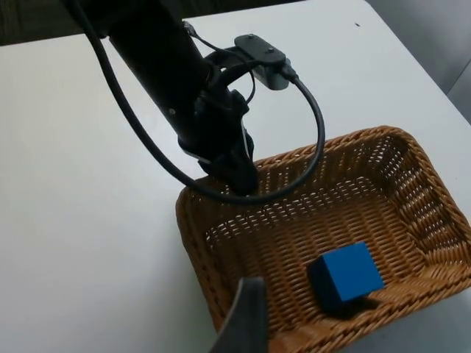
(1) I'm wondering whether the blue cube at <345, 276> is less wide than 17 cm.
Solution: yes
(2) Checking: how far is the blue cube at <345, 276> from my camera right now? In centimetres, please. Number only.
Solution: 44.1
